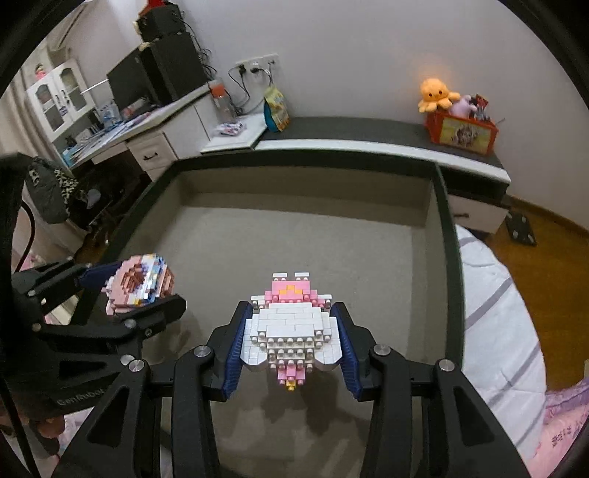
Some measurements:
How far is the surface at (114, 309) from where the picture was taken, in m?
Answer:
I'd estimate 0.110 m.
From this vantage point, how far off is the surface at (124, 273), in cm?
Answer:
It's about 12.3 cm away.
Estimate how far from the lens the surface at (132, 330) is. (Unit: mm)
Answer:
Depth: 88 mm.
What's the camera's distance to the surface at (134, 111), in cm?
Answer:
114.5 cm from the camera.
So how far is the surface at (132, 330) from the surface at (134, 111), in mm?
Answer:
Roughly 1857 mm.
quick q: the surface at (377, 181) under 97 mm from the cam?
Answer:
no
